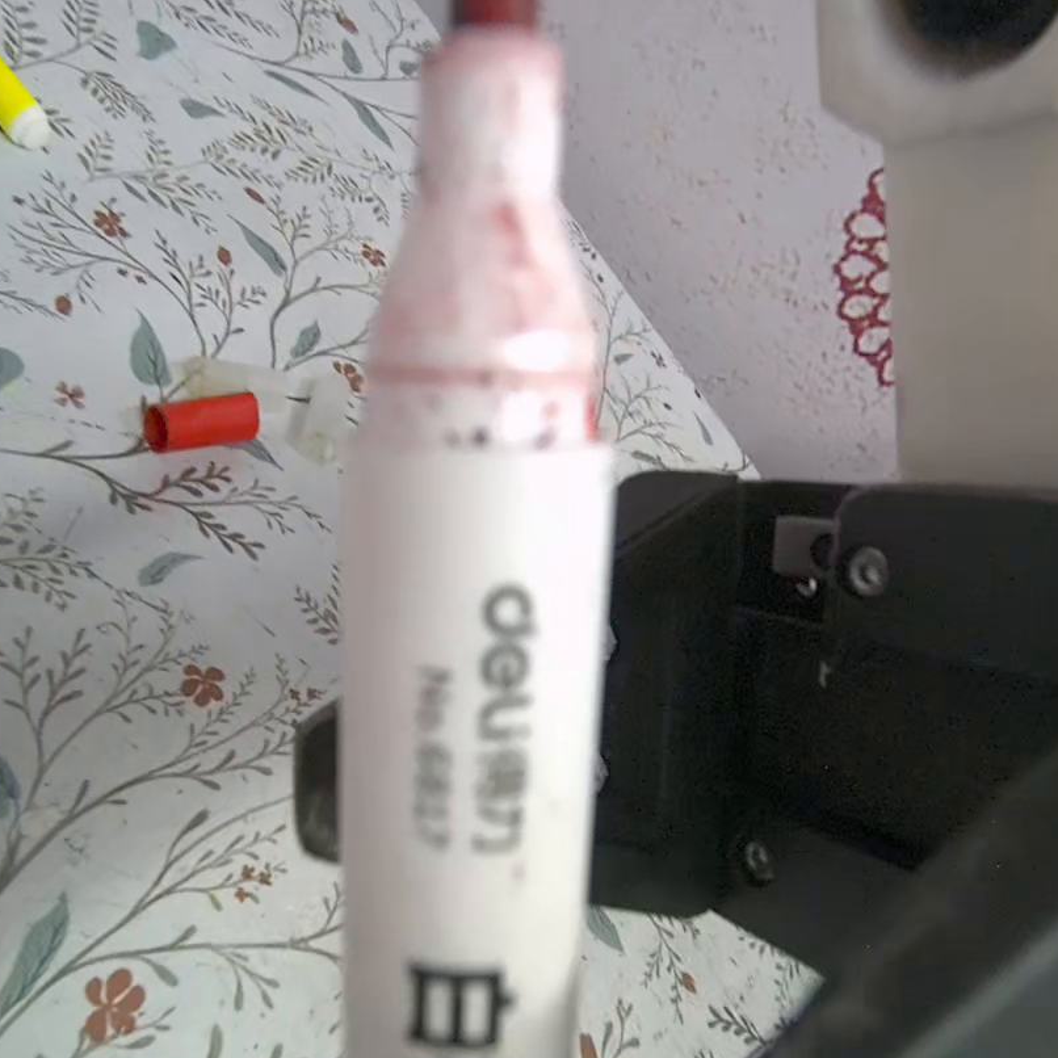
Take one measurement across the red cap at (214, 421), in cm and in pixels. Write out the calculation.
Actual size ~ 4.0 cm
Edge pixels: (143, 428), (261, 417)
Size in the image = sqrt((261 - 143)**2 + (428 - 417)**2) = 119 px
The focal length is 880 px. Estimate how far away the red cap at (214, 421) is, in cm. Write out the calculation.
Depth = focal length * actual size / size in the image = 880 * 4.0 / 119 = 29.6 cm
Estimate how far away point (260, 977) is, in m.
0.240
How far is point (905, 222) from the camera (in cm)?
11.6
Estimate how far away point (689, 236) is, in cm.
61.8
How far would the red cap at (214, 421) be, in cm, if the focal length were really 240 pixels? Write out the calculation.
Depth = focal length * actual size / size in the image = 240 * 4.0 / 119 = 8.1 cm
